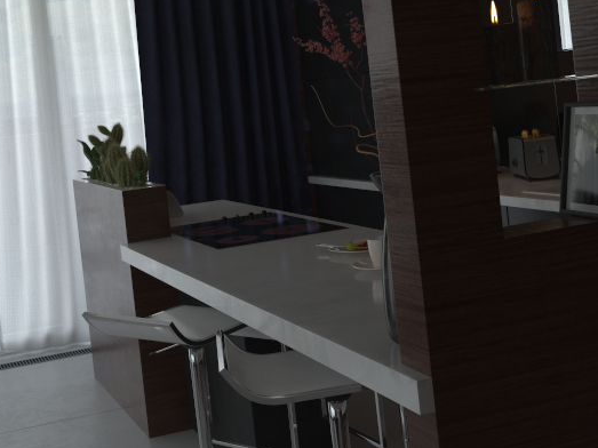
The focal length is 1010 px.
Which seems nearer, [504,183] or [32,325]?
[504,183]

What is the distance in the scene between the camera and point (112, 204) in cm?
404

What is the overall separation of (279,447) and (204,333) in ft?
2.29

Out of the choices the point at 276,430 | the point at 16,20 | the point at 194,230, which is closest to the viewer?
the point at 276,430

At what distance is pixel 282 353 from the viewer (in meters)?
2.57

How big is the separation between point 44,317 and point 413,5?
4212 millimetres

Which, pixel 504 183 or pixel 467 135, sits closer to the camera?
pixel 467 135

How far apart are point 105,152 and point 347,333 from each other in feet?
7.73

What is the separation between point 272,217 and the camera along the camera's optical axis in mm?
4193

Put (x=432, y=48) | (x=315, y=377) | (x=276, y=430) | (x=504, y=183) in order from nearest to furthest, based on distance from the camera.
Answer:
1. (x=432, y=48)
2. (x=315, y=377)
3. (x=276, y=430)
4. (x=504, y=183)

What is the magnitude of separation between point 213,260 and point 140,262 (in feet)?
1.38

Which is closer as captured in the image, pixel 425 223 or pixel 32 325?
pixel 425 223

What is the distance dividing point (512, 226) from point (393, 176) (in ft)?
0.95

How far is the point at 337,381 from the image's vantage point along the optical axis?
2285mm

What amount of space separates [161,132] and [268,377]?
3437mm

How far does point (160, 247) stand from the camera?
3699mm

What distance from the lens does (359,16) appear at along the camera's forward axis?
16.8 ft

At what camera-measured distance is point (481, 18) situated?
1901 mm

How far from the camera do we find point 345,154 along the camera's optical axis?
5.52 meters

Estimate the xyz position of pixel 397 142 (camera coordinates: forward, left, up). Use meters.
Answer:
(1.80, -0.17, 0.15)

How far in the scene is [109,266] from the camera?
427 centimetres

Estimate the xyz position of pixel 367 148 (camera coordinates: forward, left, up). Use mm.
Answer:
(5270, -354, 396)

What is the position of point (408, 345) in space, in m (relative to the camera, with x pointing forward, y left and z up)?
(1.89, -0.20, -0.22)
